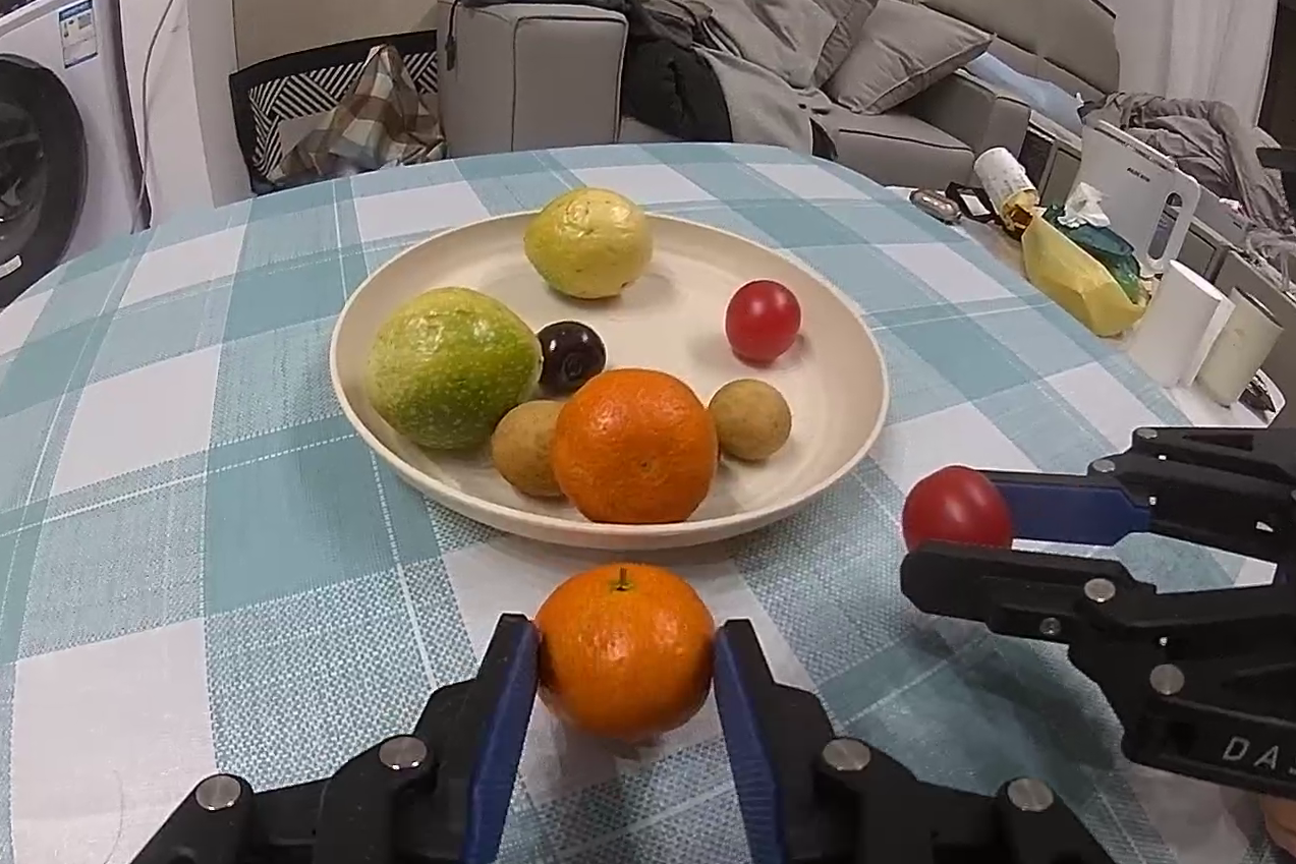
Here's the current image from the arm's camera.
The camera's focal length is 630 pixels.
I'm curious how wide the orange at pixel (632, 447) is.
=> approximately 39 mm
At what distance from the camera does the yellow bag appear?
=> approximately 529 mm
Of the orange at pixel (632, 447) and the green fruit at pixel (451, 359), which sits deeper in the scene?
=> the green fruit
Measure the straight-line distance from the plate at pixel (667, 323) to the yellow bag at pixel (1057, 264).
=> approximately 549 mm
